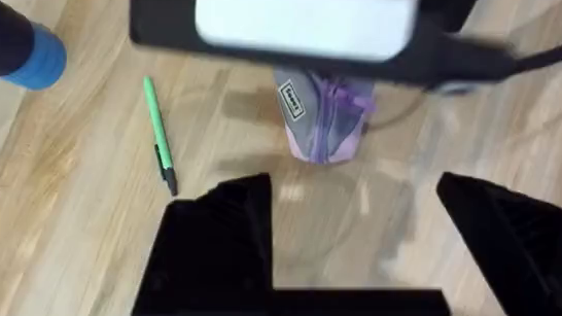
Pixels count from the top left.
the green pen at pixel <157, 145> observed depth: 16.9 inches
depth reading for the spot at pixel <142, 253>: 16.8 inches
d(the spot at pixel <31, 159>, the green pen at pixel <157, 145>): 6.3 inches
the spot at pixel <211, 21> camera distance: 6.5 inches
